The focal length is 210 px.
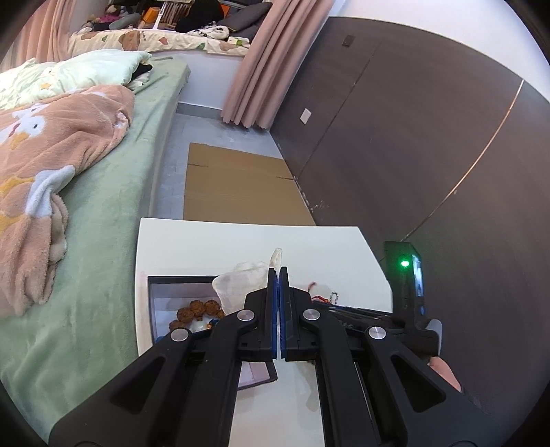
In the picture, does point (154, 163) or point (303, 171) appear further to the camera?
point (303, 171)

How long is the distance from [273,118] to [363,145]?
100.5cm

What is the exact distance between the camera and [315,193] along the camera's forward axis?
46.82 inches

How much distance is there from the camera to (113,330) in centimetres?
16.0

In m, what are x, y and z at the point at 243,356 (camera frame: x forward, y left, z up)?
(0.066, 0.011, -0.051)

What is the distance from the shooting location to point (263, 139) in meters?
1.644

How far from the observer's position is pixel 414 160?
658mm

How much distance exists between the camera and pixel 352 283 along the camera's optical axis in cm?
35.2

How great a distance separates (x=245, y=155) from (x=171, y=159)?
0.495 metres

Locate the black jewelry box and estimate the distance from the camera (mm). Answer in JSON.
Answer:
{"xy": [161, 285], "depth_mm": 184}

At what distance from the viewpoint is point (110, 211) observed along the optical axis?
0.819 ft

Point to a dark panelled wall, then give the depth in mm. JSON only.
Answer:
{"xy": [412, 138], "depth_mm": 658}

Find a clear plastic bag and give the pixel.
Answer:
(239, 280)

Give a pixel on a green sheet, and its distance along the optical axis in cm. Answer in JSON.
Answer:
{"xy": [113, 213], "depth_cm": 25.1}

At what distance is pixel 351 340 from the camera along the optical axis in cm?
7.1

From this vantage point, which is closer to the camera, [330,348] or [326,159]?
[330,348]

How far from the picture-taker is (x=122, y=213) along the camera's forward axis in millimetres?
261

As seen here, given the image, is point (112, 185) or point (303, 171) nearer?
point (112, 185)

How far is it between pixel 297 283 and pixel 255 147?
1.357 meters

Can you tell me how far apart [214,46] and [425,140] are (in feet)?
4.807

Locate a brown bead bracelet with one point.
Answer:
[194, 309]

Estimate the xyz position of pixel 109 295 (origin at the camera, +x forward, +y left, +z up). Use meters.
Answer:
(0.182, 0.197, -0.090)
